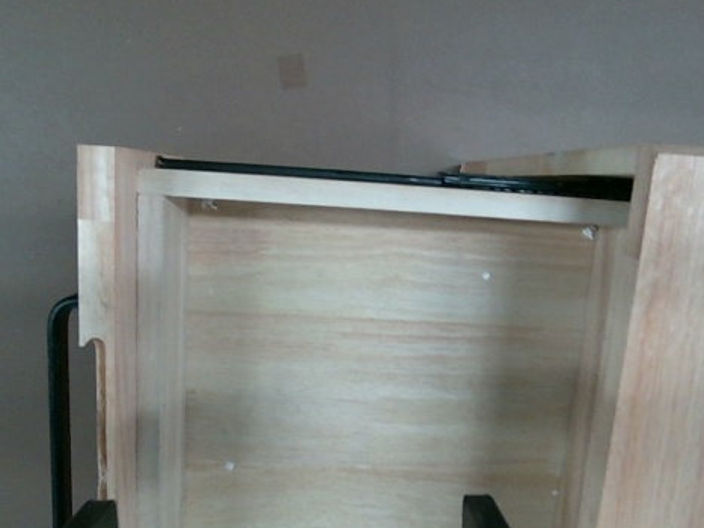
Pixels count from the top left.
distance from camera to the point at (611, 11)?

About 57.6 centimetres

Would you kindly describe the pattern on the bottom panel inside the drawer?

It has light wood grain with streaks running from side to side.

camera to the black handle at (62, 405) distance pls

About 31.9 centimetres

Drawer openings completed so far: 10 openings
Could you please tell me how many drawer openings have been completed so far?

So far, 10 openings have been completed.

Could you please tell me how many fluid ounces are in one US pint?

There are 16 US fluid ounces in one US pint.

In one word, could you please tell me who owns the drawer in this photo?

Unknown

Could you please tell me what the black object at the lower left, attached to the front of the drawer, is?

A drawer handle

